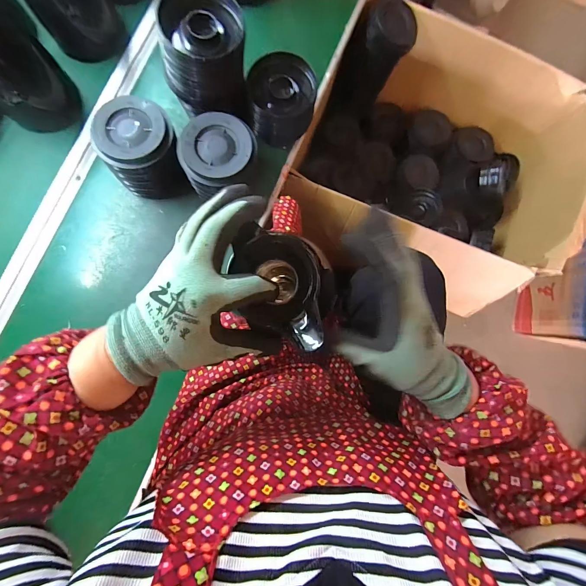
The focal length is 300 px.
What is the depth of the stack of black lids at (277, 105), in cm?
54.3
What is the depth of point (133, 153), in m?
0.457
